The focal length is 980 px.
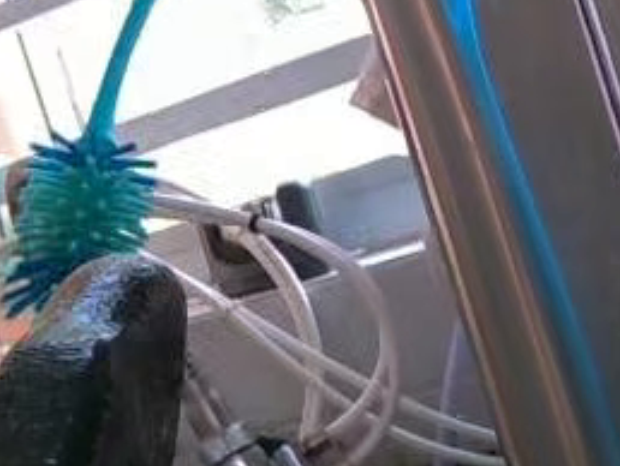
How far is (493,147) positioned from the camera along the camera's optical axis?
239 mm

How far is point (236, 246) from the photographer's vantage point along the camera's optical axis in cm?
61.7

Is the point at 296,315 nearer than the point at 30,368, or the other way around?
the point at 30,368

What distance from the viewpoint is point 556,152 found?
0.231 m

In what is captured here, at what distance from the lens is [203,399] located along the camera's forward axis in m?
0.405

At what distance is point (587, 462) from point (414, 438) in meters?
0.219

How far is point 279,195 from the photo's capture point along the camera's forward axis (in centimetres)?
59.9

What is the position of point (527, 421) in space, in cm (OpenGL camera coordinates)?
(5.7, -5.0, -25.5)

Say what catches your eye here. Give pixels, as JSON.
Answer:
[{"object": "steel knife block", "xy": [618, 251]}]

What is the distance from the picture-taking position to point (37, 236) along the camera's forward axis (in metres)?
0.408

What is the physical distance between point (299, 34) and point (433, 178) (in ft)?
1.165

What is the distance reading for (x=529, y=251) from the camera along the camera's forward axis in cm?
23.9

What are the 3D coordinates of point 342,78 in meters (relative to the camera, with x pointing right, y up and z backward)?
(0.019, 0.092, -0.573)

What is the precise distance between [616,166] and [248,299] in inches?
15.24

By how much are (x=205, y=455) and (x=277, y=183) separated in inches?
9.72

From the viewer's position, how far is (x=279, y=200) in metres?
0.598
